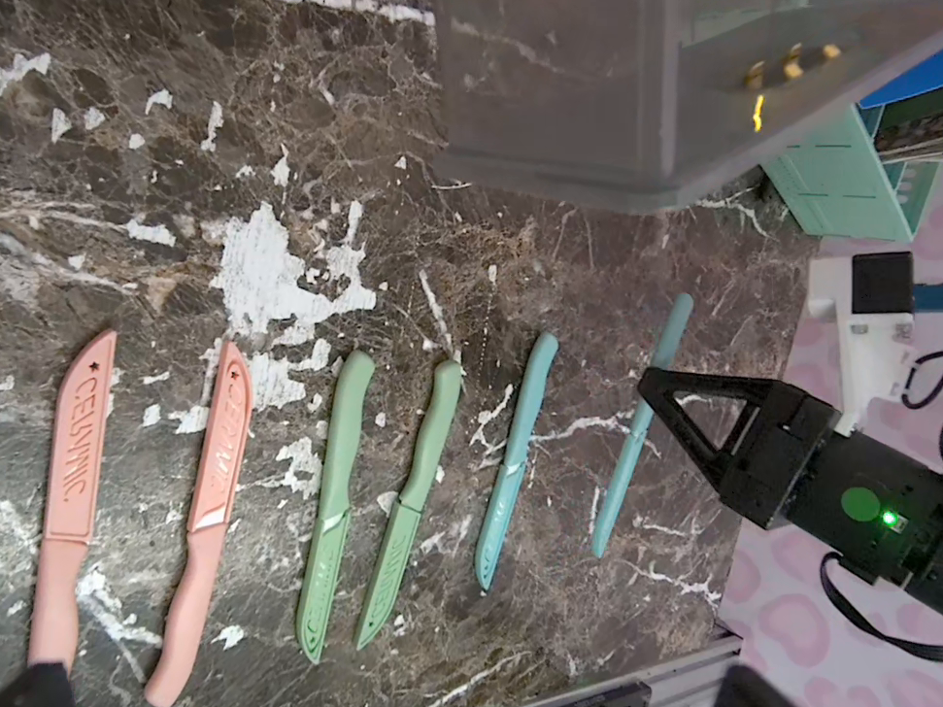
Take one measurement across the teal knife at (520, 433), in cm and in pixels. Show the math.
True size ≈ 16.9 cm
Opposite edges: (480, 585), (548, 333)
Size in pixels = √((548 − 480)² + (585 − 333)²) = 261 px
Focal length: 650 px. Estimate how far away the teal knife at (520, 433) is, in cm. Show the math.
Distance = focal length × true size ÷ size in pixels = 650 × 16.9 ÷ 261 = 42.1 cm
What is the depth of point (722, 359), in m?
0.604
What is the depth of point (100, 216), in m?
0.264
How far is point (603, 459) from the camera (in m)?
0.518
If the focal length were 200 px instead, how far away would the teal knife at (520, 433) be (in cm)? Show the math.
Distance = focal length × true size ÷ size in pixels = 200 × 16.9 ÷ 261 = 13.0 cm
